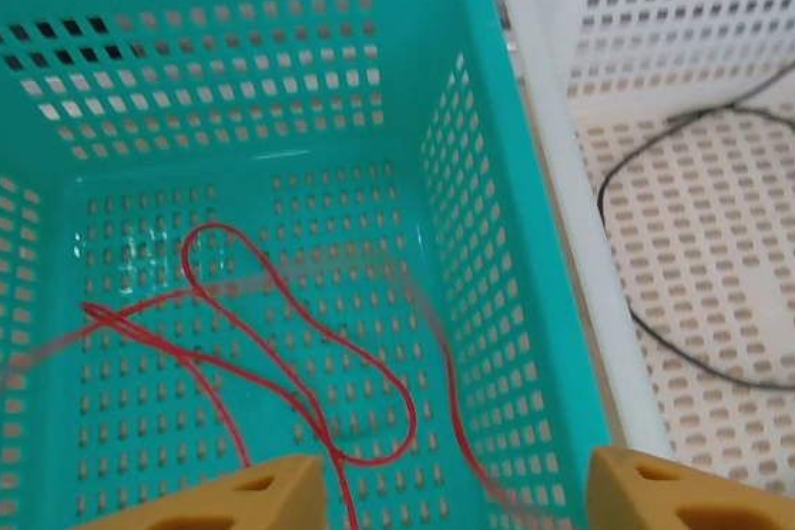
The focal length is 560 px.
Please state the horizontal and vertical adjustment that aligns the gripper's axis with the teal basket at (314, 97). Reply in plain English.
The gripper should go 7.2 cm left and 2.6 cm up.
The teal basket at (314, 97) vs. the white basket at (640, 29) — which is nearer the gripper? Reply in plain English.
The nearer one: the teal basket.
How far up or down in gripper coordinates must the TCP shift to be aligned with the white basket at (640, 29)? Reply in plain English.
You'd move 5.9 cm up.
